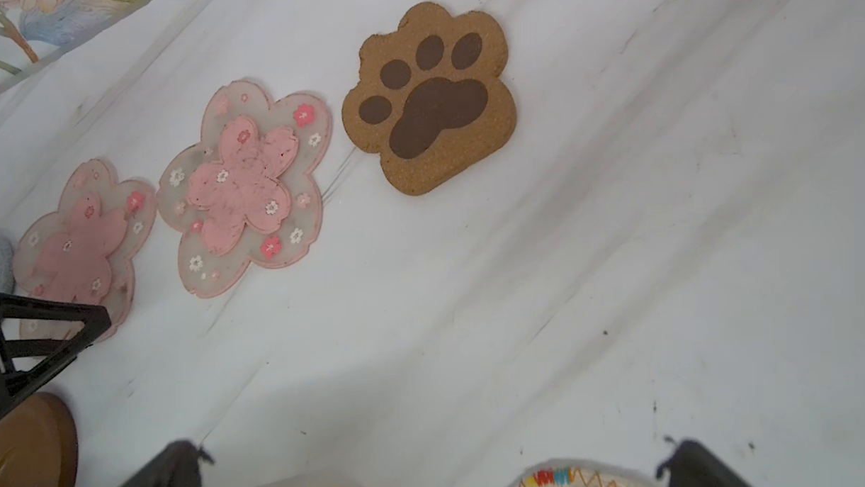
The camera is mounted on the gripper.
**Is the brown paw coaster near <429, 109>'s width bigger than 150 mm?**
No

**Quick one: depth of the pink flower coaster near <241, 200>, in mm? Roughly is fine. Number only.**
341

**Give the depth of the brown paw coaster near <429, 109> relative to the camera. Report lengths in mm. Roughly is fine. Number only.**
302

